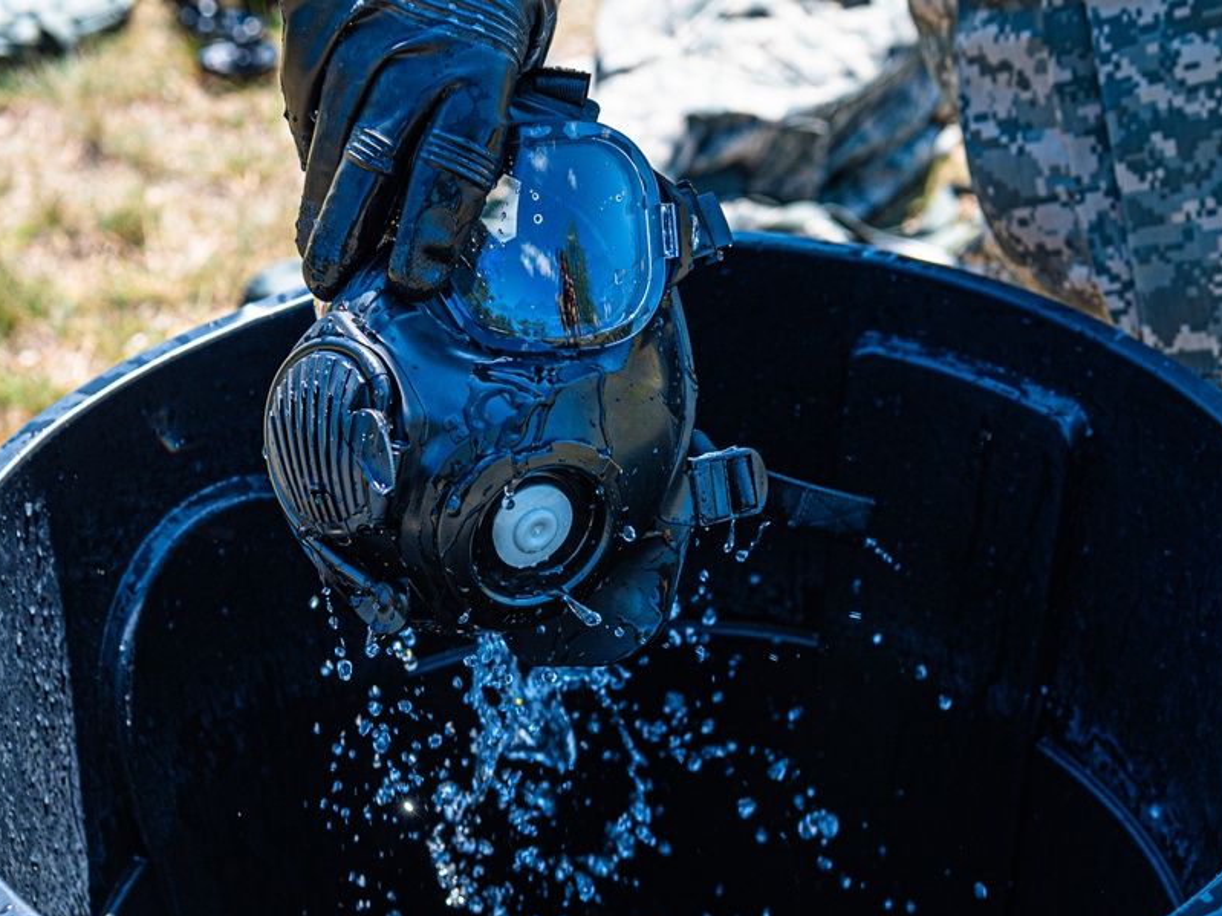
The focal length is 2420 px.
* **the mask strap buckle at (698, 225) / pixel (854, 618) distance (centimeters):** 38.7
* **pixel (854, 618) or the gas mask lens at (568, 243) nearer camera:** gas mask lens at (568, 243)
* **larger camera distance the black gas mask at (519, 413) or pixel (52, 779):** pixel (52, 779)
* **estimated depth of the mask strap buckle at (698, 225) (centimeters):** 100.0
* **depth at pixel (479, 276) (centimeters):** 94.6
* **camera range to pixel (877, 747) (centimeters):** 133.2
